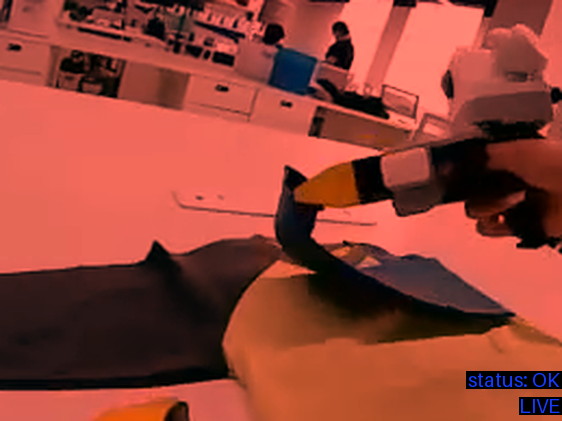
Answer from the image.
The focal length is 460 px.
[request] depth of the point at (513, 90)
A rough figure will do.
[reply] Maybe 26 cm.
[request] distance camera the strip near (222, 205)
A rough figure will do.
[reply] The strip near (222, 205) sits about 56 cm away.
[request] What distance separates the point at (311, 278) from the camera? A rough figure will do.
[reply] I'd estimate 42 cm.
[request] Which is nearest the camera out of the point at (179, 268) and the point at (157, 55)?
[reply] Should be the point at (179, 268).
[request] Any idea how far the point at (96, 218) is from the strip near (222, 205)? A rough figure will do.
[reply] approx 17 cm
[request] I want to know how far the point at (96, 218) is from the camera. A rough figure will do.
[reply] It's about 43 cm away.
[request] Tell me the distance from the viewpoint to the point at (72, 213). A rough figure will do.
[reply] It's roughly 42 cm from the lens.
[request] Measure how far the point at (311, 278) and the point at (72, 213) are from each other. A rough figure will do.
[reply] 25 cm
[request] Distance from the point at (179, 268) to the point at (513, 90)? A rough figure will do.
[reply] Estimated: 28 cm.
